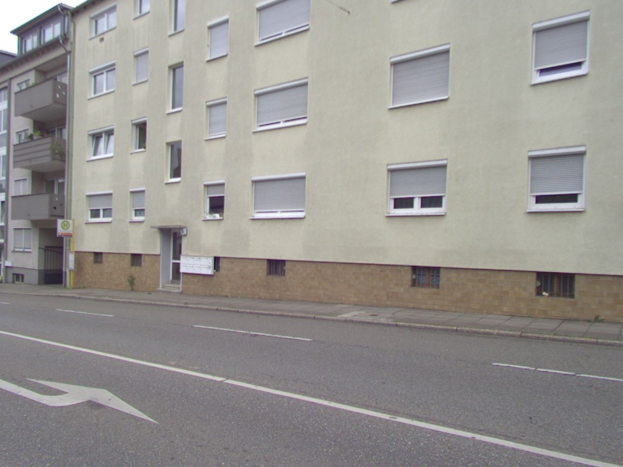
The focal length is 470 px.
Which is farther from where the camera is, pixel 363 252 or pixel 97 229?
pixel 97 229

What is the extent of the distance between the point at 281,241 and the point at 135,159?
8.51 meters

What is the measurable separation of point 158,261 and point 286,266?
6.39 metres

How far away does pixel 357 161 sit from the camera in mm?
14051

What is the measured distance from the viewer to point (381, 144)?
1369 centimetres

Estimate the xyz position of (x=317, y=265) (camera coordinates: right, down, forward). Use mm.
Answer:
(169, 968, 14689)

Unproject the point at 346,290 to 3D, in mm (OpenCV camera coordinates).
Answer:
(1009, 1646, 14115)

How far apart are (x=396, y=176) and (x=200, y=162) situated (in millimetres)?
7687

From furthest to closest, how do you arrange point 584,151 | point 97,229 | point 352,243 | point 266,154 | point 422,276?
point 97,229, point 266,154, point 352,243, point 422,276, point 584,151

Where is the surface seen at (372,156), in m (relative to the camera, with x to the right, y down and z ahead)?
(1.69, -2.11, 13.80)

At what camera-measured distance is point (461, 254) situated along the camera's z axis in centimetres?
1239

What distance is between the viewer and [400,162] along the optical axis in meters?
13.4

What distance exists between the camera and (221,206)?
1839 cm

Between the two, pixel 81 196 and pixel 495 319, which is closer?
pixel 495 319

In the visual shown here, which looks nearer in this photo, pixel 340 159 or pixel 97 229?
pixel 340 159

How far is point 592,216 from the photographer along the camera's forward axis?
1100 cm

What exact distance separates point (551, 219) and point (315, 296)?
654 centimetres

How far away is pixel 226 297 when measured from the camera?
655 inches

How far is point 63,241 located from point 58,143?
5835 mm

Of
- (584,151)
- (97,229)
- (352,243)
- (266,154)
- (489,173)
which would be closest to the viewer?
(584,151)

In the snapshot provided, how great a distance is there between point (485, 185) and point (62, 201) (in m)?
19.6

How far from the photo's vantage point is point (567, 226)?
11249 millimetres

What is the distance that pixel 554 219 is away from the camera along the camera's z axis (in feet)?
37.4
